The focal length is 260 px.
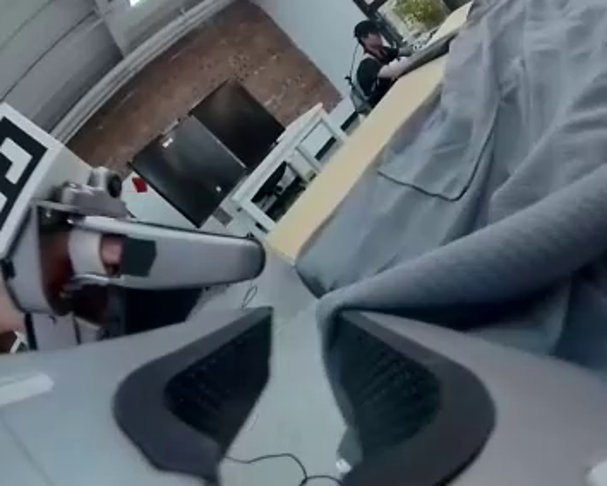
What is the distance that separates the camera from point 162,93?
252.1 cm

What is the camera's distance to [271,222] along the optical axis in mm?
1326

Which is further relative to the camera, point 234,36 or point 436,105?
point 234,36

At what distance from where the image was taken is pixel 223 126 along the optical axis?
123.6 cm

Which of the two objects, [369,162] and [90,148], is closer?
[369,162]

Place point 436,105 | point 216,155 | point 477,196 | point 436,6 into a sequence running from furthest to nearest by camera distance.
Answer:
point 436,6
point 216,155
point 436,105
point 477,196

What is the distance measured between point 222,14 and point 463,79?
12.330 feet

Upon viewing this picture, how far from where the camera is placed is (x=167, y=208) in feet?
7.663

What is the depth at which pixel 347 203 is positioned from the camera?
1.067ft

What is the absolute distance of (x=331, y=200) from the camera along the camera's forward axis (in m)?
0.384

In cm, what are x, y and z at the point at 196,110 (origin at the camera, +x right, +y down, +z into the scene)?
(-56.2, -65.7, 115.4)

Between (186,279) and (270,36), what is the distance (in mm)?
3852

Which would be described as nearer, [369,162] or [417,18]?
[369,162]

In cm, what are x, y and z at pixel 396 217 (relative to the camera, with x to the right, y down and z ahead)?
(8.6, -2.2, 22.8)

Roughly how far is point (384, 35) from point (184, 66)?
246.9cm

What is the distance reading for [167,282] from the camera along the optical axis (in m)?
0.134

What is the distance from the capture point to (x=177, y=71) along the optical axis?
2508 millimetres

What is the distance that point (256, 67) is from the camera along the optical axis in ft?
9.291

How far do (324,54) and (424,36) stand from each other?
4.369ft

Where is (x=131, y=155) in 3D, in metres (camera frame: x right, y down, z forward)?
(-2.027, -0.932, 2.574)

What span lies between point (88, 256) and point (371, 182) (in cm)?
28.6

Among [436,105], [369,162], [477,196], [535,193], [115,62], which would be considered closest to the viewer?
[535,193]

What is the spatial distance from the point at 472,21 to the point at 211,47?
3353mm
